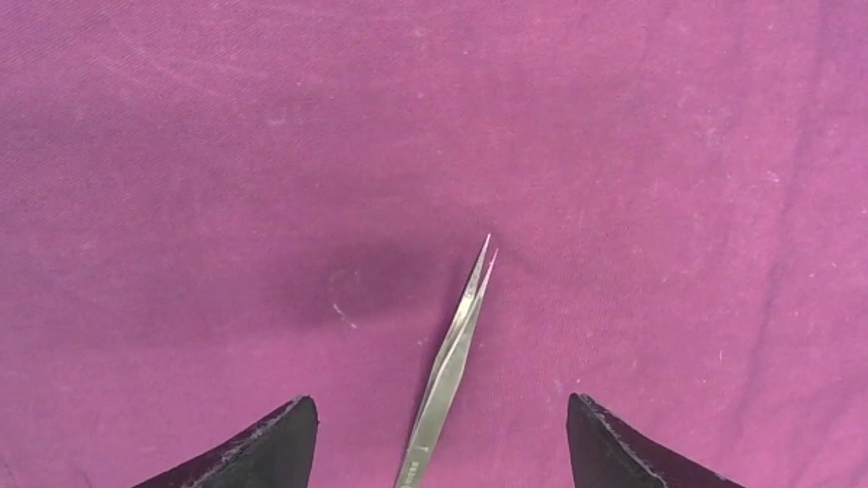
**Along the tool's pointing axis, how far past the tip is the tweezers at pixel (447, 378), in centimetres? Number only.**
4.7

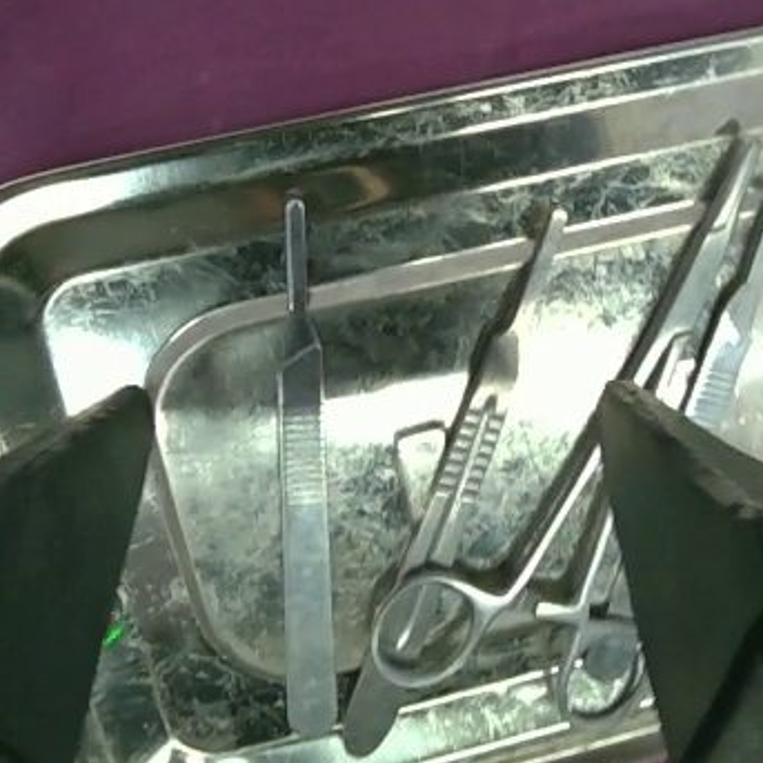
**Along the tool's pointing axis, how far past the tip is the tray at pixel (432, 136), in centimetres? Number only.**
5.3

